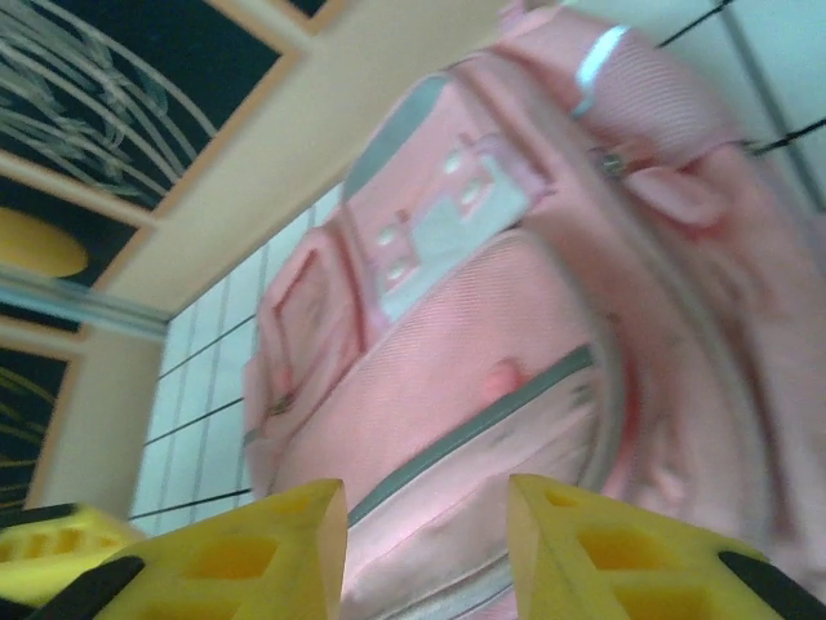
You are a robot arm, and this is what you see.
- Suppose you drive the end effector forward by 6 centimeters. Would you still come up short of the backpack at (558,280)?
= yes
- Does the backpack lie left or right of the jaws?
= right
